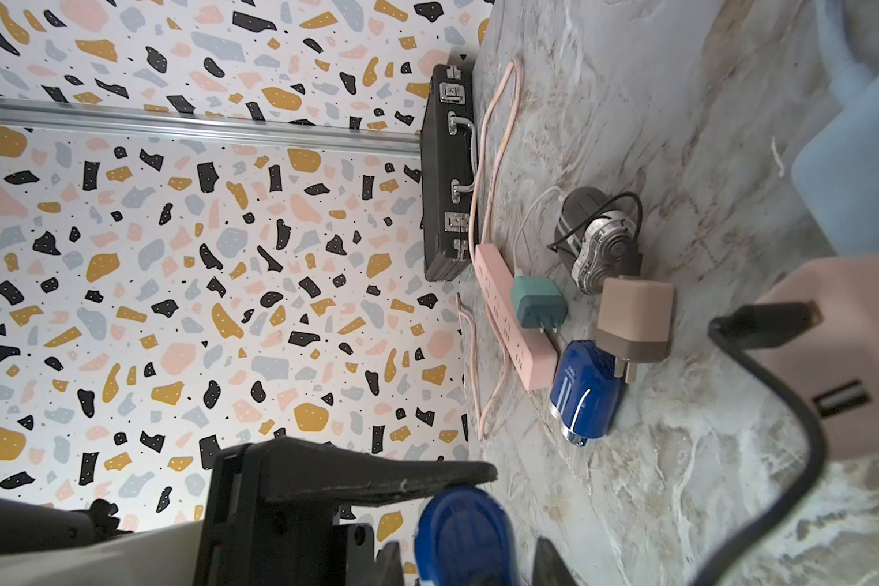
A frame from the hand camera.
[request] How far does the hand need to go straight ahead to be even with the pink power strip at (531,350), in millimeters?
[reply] The pink power strip at (531,350) is 258 mm ahead.
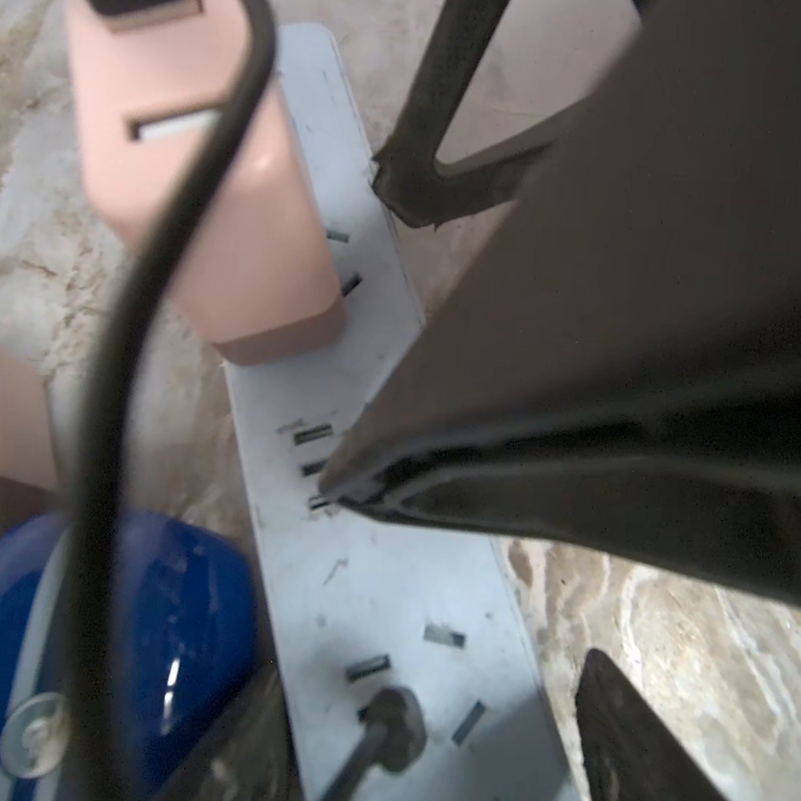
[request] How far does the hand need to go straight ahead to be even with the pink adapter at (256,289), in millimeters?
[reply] The pink adapter at (256,289) is 17 mm ahead.
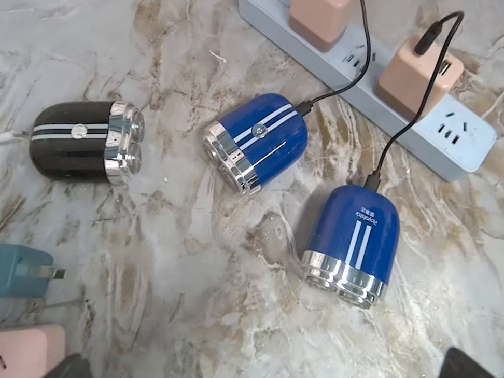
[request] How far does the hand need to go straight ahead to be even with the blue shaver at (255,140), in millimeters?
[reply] The blue shaver at (255,140) is 156 mm ahead.
